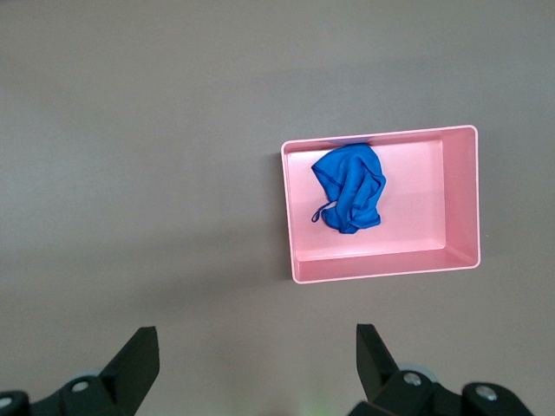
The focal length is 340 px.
camera-nearest of the bin at 460,195 and the surface at 362,343: surface at 362,343
depth at the surface at 535,45 (centimeters): 61.5
the surface at 111,247 rearward offset from the surface at 367,136 (centimeters): 10.9
